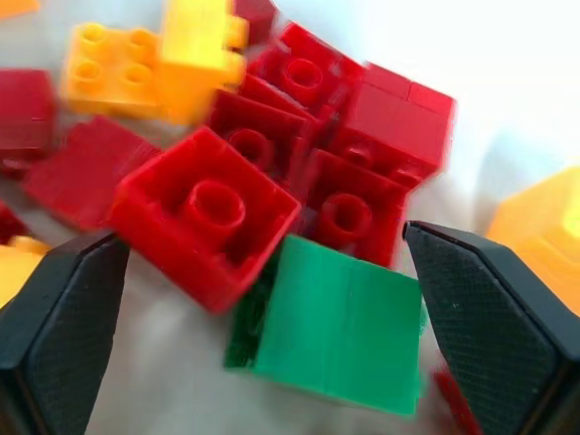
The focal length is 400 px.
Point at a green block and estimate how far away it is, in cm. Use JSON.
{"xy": [340, 328], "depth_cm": 9.2}
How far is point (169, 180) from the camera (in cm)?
9.2
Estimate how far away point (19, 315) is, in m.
0.062
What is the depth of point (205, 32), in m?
0.115
